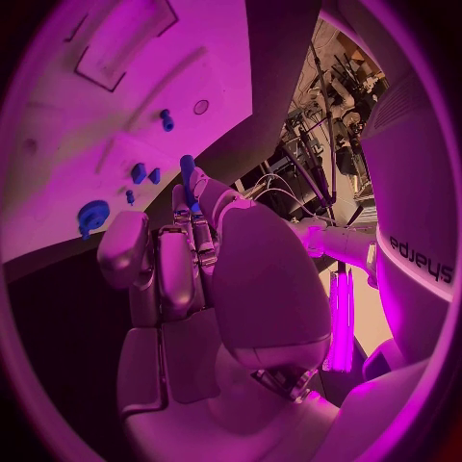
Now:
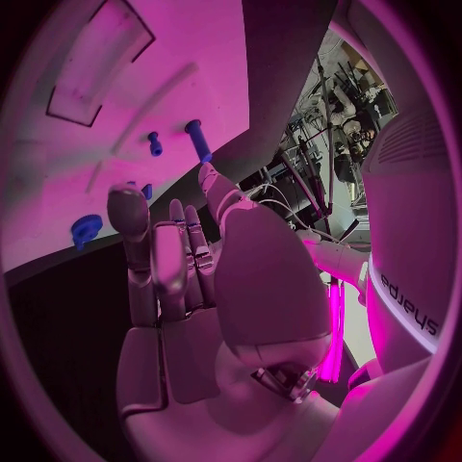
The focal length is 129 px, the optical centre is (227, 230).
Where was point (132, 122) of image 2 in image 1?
[147, 98]
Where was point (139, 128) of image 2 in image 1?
[153, 104]
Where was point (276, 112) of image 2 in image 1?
[277, 98]
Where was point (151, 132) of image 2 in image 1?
[163, 109]
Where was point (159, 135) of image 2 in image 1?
[170, 112]
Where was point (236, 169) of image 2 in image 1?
[240, 159]
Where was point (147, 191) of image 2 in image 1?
[155, 175]
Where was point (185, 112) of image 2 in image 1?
[195, 92]
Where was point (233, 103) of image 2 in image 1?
[237, 87]
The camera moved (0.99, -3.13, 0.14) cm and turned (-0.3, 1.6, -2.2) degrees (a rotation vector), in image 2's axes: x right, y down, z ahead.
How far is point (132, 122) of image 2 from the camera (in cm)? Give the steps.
Match in image 1: (147, 98)
Lens distortion: too large to triangulate
Estimated depth ≈ 8.8 cm
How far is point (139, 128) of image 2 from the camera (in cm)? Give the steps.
Match in image 1: (153, 104)
Lens distortion: too large to triangulate
Estimated depth ≈ 9.8 cm
